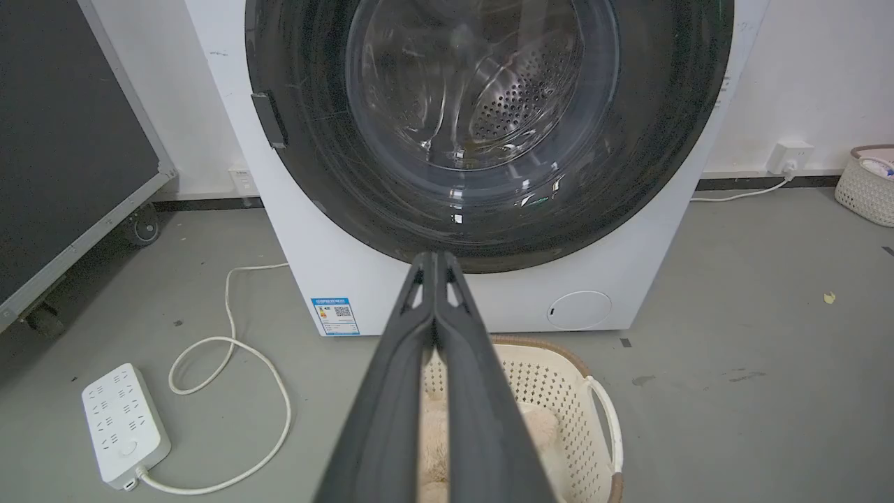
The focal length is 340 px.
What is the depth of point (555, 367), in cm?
50.0
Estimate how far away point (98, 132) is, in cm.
81.7
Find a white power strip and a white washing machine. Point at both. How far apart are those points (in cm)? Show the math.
White power strip: at (122, 427), depth ≈ 55.2 cm
White washing machine: at (335, 273), depth ≈ 56.2 cm
Gap in the image plane ≈ 45.4 cm
Depth gap = 56.2 − 55.2 = 1.0 cm
Distance = √(gap in the image plane² + depth gap²) = √(45.4² + 1.0²) = 45.4 cm
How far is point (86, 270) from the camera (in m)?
0.953
